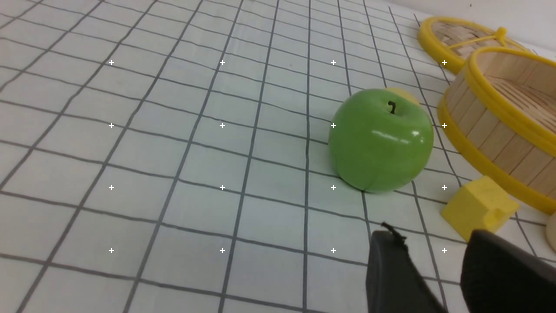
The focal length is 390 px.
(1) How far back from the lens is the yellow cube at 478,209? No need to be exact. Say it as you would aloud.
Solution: twelve inches
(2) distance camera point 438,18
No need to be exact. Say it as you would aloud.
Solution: twenty-six inches
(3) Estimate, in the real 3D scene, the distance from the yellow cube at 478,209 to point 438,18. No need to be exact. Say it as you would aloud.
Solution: eighteen inches
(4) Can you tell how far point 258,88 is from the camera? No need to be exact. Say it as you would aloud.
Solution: sixteen inches
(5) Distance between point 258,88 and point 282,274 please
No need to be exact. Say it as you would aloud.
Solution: eight inches
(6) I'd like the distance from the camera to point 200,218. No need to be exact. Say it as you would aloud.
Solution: ten inches
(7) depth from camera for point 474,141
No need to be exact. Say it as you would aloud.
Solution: sixteen inches
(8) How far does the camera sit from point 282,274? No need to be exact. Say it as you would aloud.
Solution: ten inches
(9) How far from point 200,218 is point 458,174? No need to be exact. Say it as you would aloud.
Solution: ten inches
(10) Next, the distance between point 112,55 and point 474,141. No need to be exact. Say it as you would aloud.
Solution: fourteen inches
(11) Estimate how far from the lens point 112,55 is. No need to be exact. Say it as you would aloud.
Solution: fifteen inches
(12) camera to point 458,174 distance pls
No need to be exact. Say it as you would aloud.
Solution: fifteen inches
